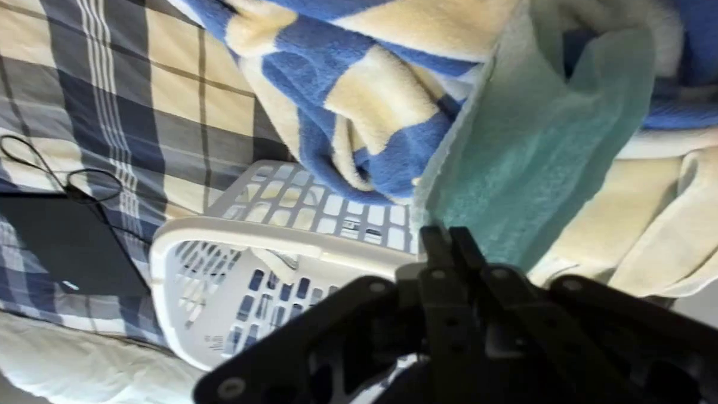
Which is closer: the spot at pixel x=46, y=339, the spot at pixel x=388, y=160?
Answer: spot at pixel x=388, y=160
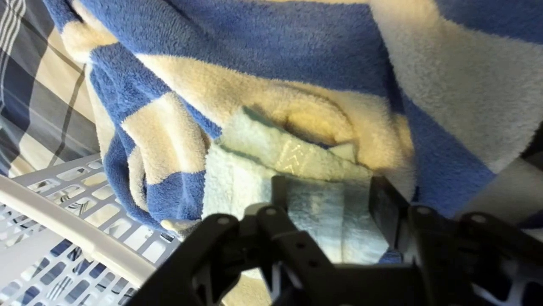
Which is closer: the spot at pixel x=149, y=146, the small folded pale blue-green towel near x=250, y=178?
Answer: small folded pale blue-green towel near x=250, y=178
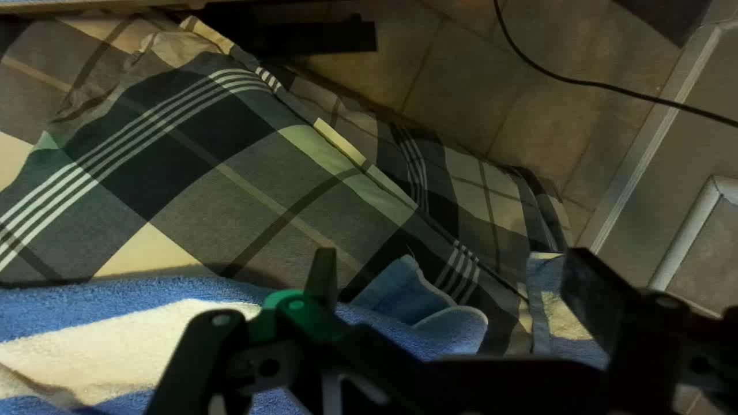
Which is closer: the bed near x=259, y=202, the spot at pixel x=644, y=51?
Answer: bed near x=259, y=202
